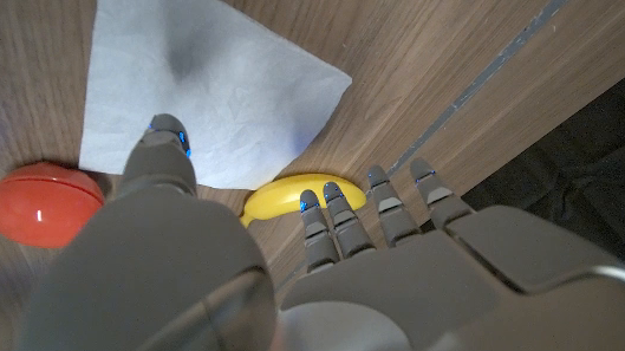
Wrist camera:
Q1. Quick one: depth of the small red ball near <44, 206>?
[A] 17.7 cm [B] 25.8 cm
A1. A

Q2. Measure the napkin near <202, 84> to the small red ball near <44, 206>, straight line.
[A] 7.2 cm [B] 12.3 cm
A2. B

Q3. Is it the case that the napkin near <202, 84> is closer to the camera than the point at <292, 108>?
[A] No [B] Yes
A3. B

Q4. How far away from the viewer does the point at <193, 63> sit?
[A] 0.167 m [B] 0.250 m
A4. A

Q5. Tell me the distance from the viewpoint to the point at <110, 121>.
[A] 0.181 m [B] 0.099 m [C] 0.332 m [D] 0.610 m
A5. A

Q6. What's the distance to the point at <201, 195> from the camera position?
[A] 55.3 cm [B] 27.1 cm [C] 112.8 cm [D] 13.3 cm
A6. B

